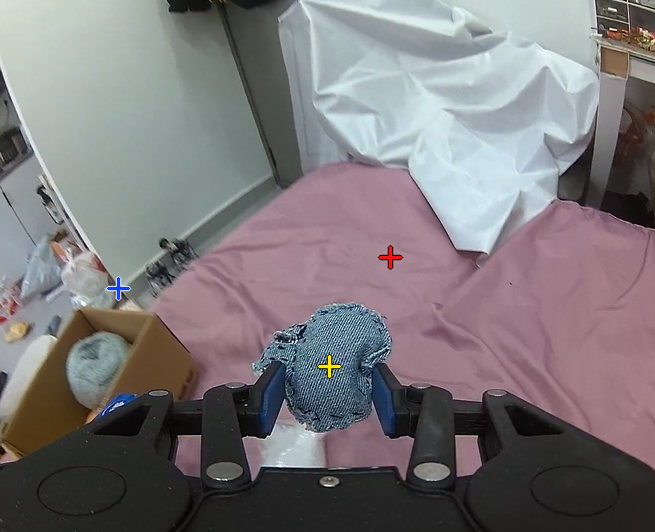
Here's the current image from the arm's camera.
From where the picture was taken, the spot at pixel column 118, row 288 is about 131 cm away.
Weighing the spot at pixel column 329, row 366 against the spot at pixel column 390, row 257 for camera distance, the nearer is the spot at pixel column 329, row 366.
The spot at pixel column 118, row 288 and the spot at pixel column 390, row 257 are 132 cm apart.
